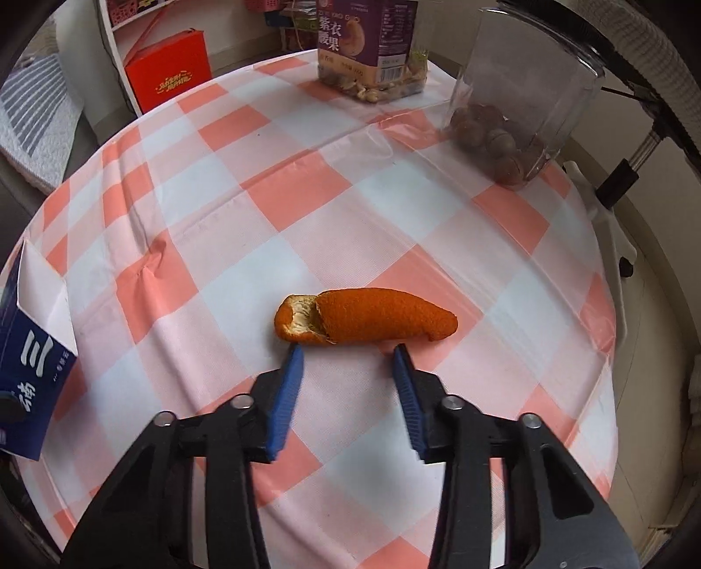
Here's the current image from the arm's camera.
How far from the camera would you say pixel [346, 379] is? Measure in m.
0.120
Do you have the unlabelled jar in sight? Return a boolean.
True
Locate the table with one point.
[307, 184]
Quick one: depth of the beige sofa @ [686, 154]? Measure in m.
Can't see any beige sofa.
